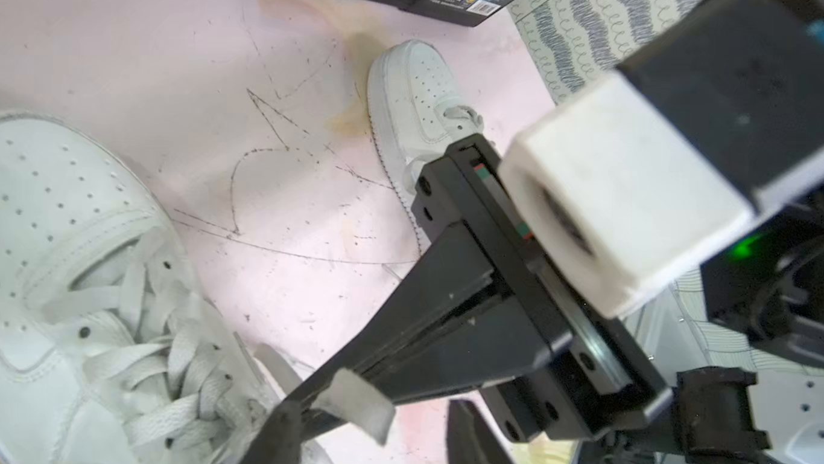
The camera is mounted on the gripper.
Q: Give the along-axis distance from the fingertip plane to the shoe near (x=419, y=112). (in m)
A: I'd say 0.259 metres.
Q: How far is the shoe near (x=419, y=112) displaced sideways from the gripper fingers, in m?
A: I'd say 0.037 metres to the right.
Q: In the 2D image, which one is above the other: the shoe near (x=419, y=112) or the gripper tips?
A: In the 2D image, the shoe near (x=419, y=112) is above the gripper tips.
